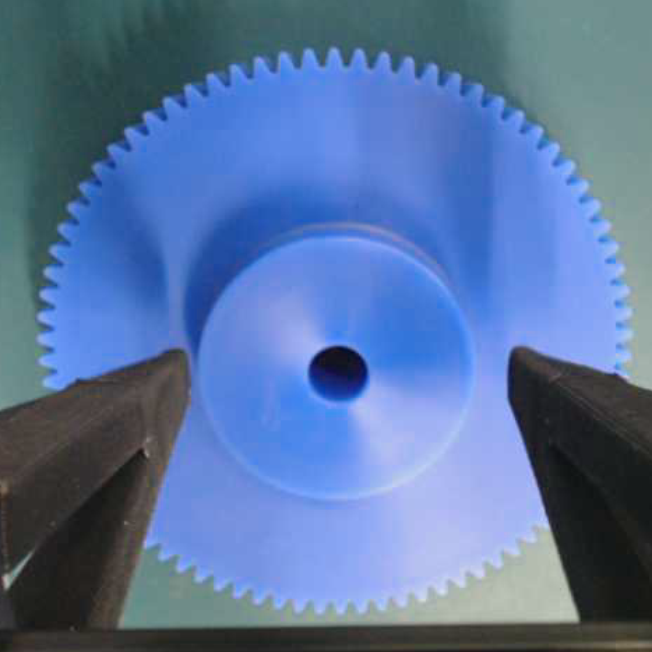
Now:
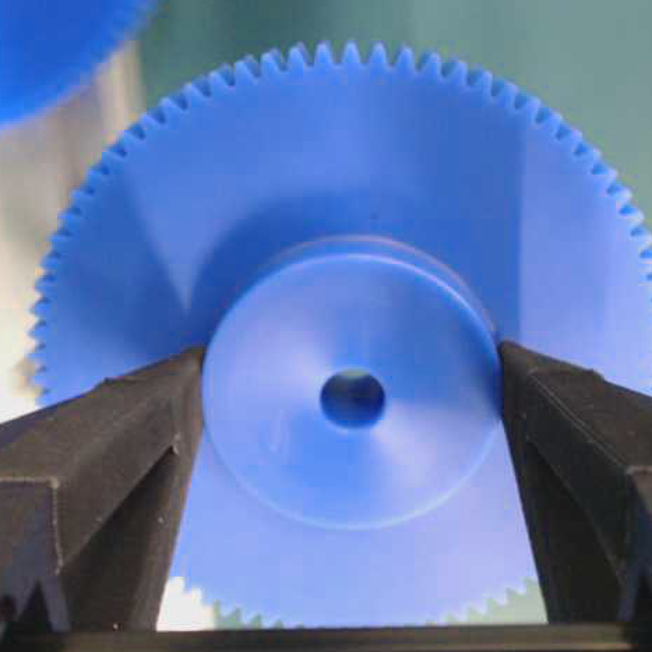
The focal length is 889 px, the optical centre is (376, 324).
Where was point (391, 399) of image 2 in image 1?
moved
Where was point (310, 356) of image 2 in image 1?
moved
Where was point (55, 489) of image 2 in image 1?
on the gripper
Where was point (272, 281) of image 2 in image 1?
moved
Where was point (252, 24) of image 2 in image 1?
out of view
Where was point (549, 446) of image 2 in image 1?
on the gripper
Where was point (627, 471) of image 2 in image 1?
on the gripper
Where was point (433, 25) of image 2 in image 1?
out of view
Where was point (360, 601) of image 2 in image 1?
out of view
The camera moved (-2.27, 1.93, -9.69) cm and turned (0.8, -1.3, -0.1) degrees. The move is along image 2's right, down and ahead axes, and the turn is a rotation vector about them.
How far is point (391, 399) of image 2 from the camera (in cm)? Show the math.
In image 1: it moved, so can't triangulate
Estimated depth ≈ 16.2 cm
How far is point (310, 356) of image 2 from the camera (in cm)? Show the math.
In image 1: it moved, so can't triangulate
Estimated depth ≈ 16.0 cm
